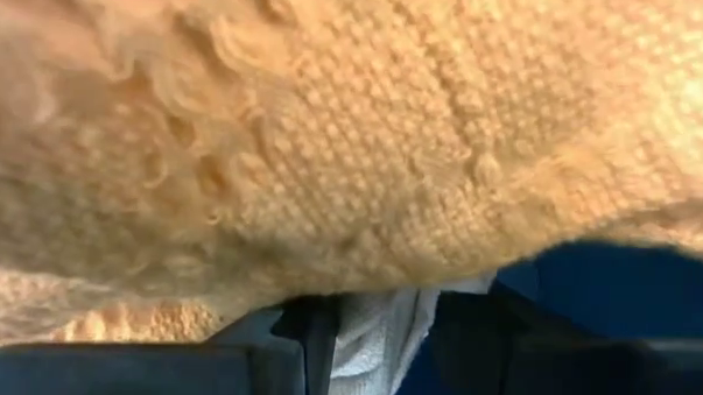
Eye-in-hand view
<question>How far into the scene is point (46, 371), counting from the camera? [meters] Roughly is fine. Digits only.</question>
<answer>0.03</answer>
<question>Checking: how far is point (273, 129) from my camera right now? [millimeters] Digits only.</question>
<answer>66</answer>
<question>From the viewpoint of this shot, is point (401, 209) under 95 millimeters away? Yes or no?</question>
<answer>yes</answer>
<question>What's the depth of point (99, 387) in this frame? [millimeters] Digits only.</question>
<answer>34</answer>
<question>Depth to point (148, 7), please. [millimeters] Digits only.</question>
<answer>61</answer>
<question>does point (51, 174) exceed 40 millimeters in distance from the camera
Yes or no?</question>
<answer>yes</answer>
